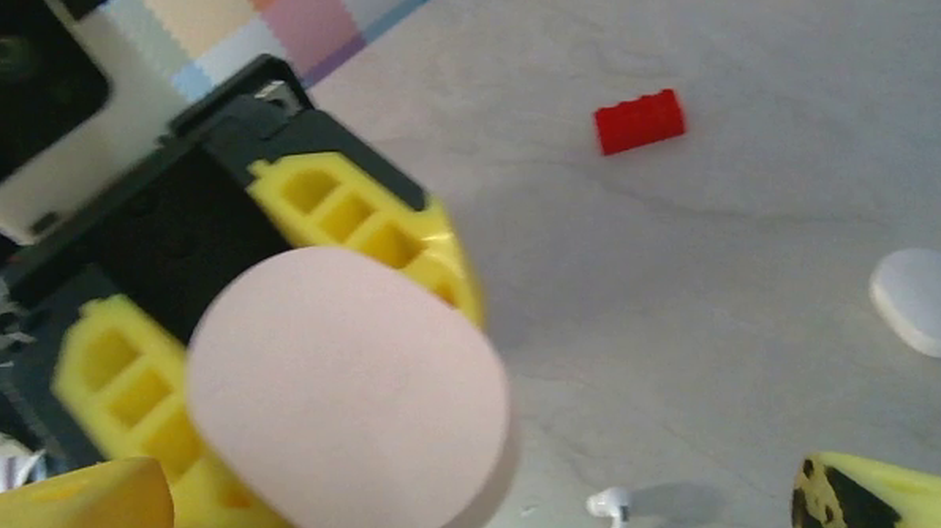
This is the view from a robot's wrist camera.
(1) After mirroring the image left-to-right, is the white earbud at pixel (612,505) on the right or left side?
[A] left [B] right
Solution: [A]
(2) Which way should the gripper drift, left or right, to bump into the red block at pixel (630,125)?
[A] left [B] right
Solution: [B]
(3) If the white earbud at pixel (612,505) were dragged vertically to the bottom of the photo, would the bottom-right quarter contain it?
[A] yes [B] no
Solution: [A]
